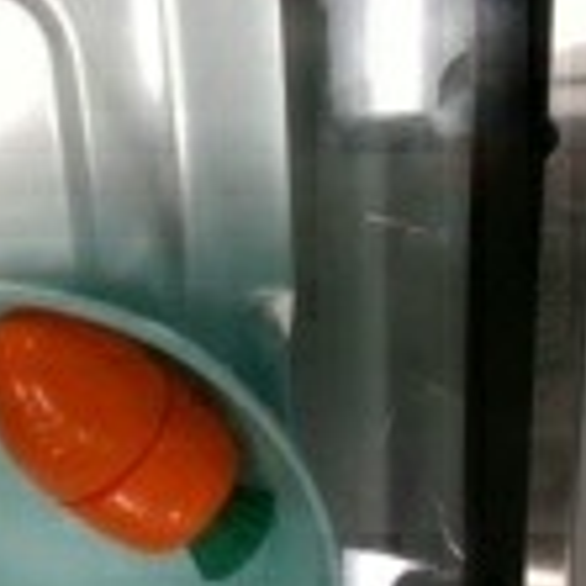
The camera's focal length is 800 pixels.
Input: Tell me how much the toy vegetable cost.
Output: Can't tell from the photo.
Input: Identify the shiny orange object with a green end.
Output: A toy carrot.
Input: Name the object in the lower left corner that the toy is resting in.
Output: A light teal bowl or plate.
Input: Compute the depth of the spot at pixel (81, 134) in camera coordinates. Reply in plain English.
Output: The spot at pixel (81, 134) sits about 17.7 cm away.
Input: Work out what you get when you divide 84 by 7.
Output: Dividing 84 by 7 gives 12.
Input: If you measured from the camera, would the bowl seen at (287, 514) or the carrot seen at (102, 435) be closer? Reply in plain English.
Output: Going with the carrot.
